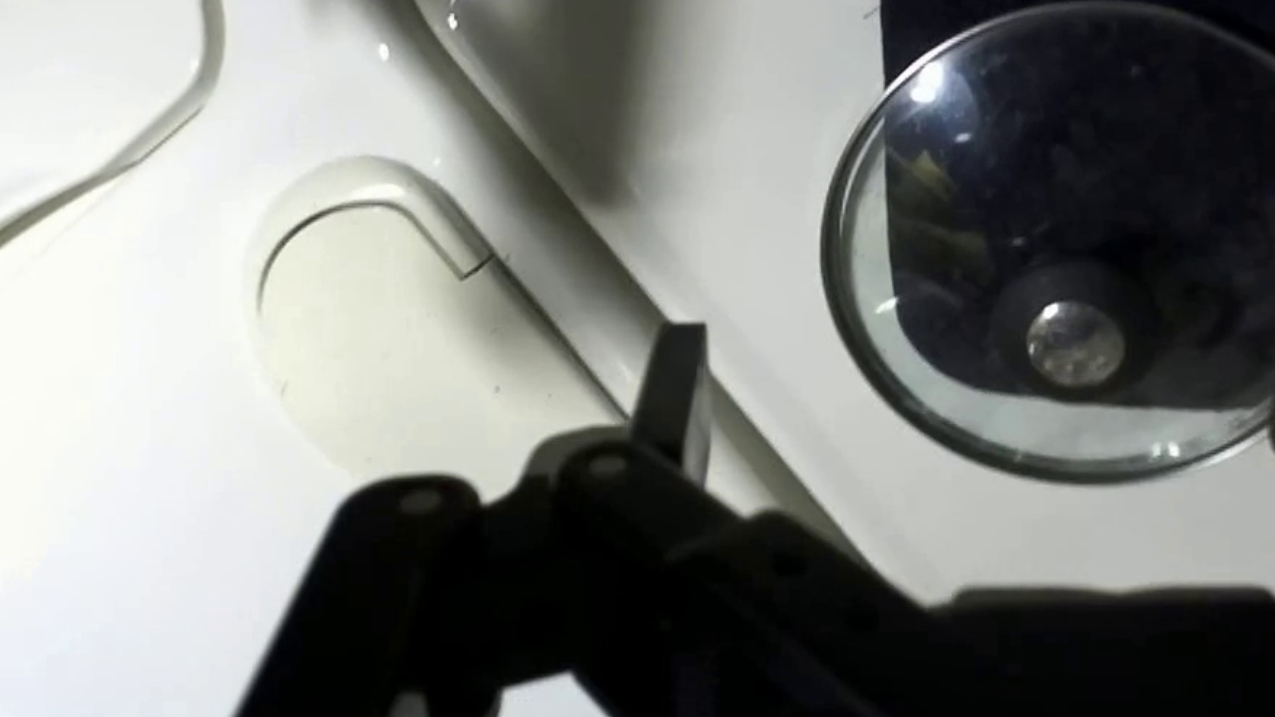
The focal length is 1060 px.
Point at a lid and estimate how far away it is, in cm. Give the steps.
Position in the image: (1095, 219)
Edges: (935, 437), (1245, 42)
Size in the image = sqrt((1245 - 935)^2 + (437 - 42)^2) = 502 px
True size: about 18.6 cm
Depth = focal length * true size / size in the image = 1060 * 18.6 / 502 = 39.3 cm
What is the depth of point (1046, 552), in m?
0.443
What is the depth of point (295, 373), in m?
0.444
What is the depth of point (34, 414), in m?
0.511
